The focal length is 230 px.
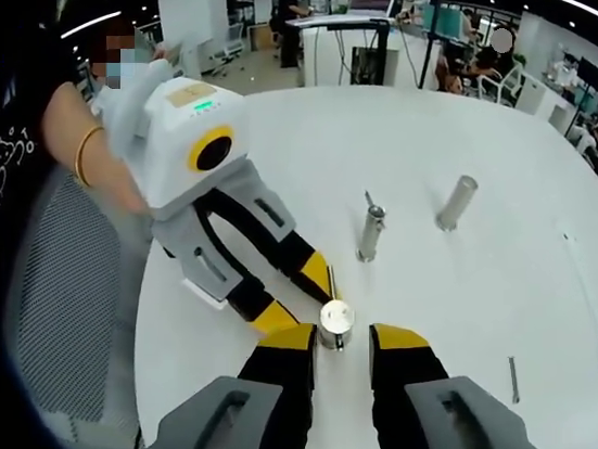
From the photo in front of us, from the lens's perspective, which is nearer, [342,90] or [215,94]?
[215,94]

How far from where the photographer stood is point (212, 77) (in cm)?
315.5

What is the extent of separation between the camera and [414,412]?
39 mm

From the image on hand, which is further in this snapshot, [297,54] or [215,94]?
[297,54]

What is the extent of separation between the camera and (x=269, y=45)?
3709 millimetres

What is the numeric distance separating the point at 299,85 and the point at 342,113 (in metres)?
2.53

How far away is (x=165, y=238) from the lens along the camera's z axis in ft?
0.40

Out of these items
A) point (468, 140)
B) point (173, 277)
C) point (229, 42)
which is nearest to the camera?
point (173, 277)

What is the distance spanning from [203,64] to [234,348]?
3.94 m

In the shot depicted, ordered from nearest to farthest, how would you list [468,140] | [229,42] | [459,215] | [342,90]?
[459,215] < [468,140] < [342,90] < [229,42]

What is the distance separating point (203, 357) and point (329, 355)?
0.11 metres

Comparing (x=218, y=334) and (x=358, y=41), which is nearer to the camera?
(x=218, y=334)

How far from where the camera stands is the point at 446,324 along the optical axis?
0.507ft

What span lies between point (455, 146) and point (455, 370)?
0.33 m

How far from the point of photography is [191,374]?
0.502 feet

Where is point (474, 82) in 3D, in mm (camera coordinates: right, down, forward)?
(1525, -1308, 1318)

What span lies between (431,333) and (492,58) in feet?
8.25

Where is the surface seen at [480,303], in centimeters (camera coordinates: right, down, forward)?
(16.8, 7.6, 15.8)

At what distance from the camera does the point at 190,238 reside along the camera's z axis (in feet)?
0.42

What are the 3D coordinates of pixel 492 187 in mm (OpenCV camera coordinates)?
(275, -55, 242)

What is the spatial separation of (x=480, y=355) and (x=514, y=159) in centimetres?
37.9

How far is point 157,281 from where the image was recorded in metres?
0.21

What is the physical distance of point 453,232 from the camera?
20.9 centimetres
